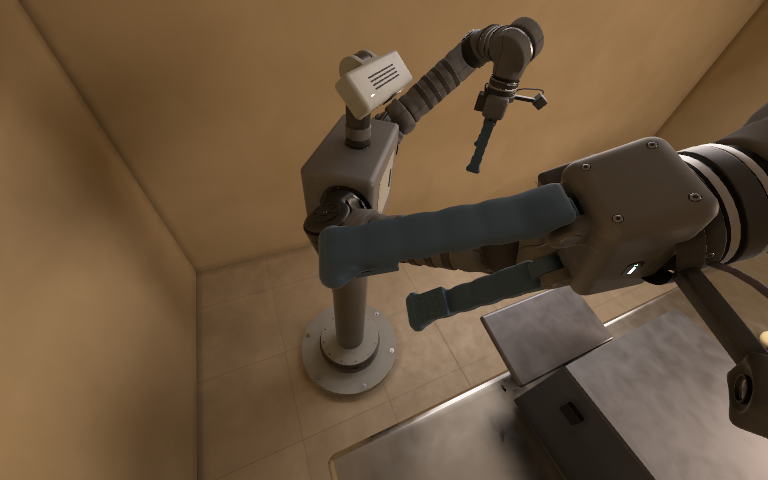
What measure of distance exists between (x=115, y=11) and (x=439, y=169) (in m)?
1.807

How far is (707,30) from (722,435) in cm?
322.4

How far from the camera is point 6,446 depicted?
0.558 m

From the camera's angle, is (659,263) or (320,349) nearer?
(659,263)

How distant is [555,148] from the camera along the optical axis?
2577mm

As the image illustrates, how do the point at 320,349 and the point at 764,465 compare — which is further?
the point at 320,349

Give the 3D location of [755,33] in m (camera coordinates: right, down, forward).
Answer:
(3.016, -1.677, 2.361)

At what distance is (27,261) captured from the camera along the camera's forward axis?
706 millimetres

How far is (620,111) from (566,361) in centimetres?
273.4

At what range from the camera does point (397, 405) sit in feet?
4.981

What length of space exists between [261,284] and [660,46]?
3396 millimetres

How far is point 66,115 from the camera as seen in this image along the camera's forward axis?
3.285 feet

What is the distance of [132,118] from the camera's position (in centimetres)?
123.1

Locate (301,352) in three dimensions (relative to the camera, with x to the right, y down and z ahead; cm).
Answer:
(-47.1, 64.2, 165.9)

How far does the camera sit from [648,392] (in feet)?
2.049

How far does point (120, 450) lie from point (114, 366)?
0.789 ft

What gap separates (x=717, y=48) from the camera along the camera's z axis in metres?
2.482

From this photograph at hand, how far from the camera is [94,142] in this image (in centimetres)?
113.2

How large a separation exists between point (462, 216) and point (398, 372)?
1668 mm

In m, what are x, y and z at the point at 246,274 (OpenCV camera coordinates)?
(-0.936, 0.235, 1.979)

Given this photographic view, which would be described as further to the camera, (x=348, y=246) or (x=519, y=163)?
(x=519, y=163)

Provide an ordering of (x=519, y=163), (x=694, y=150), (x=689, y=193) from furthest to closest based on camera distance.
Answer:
(x=519, y=163) > (x=694, y=150) > (x=689, y=193)

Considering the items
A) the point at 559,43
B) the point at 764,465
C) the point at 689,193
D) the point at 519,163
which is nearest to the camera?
the point at 689,193
